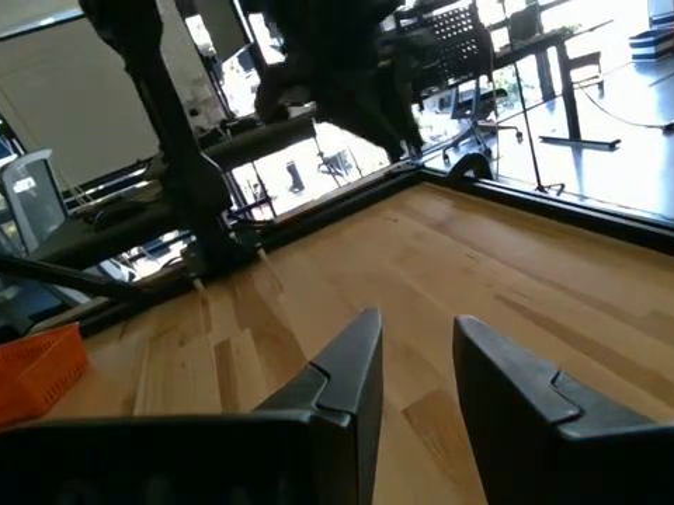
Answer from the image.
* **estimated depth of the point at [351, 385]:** 3 inches
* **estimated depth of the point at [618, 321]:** 13 inches
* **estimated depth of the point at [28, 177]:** 74 inches
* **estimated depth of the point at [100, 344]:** 27 inches
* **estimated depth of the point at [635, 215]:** 17 inches
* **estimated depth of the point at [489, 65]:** 96 inches
